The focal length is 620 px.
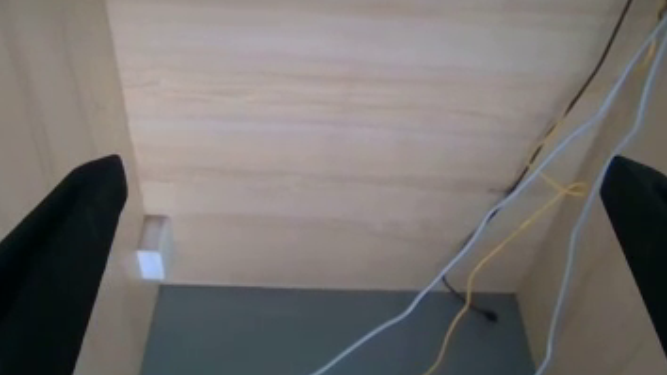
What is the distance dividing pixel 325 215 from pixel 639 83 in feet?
1.773

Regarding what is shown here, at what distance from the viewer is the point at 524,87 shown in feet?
3.140

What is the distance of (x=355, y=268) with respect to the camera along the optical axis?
125.3cm

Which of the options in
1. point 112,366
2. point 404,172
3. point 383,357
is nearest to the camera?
point 112,366

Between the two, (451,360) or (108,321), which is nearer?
(108,321)

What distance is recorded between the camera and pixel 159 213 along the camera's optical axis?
1111 mm

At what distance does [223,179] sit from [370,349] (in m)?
0.438

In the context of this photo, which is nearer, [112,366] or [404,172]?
[112,366]

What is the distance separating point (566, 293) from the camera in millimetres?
1111

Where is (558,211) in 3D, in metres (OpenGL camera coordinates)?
(0.407, -0.046, -1.141)

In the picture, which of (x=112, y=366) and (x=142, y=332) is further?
(x=142, y=332)

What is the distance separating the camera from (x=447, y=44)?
90.0cm

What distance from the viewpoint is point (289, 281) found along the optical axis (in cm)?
127.4

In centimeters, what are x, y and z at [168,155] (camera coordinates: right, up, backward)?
(-26.0, 4.9, -101.7)

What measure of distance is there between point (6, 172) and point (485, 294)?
0.993m

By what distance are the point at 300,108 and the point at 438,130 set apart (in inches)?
8.73

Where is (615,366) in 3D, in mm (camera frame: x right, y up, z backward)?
(427, -271, -957)

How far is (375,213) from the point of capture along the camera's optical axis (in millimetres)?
1139

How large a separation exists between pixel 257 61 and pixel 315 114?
12.7 cm

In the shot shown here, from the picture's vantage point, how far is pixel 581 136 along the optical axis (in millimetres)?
1017

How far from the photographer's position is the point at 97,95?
803 mm

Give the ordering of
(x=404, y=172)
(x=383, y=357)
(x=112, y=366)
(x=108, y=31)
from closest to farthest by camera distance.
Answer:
1. (x=108, y=31)
2. (x=112, y=366)
3. (x=404, y=172)
4. (x=383, y=357)

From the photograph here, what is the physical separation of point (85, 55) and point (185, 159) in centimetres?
29.7
